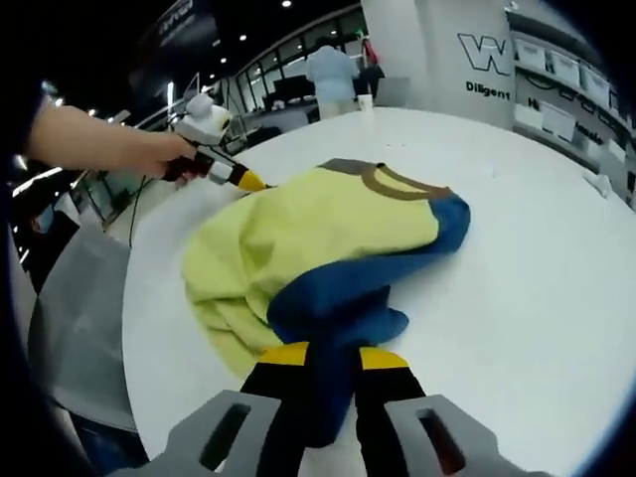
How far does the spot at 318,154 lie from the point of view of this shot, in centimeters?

It's about 43.0 cm away.

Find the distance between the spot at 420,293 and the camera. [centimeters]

Roughly 15.4 cm.

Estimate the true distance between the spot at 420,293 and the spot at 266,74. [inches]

Estimated: 238.6 in.

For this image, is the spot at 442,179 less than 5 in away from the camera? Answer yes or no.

No

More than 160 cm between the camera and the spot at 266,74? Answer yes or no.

Yes

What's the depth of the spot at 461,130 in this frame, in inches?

Depth: 18.7 in.

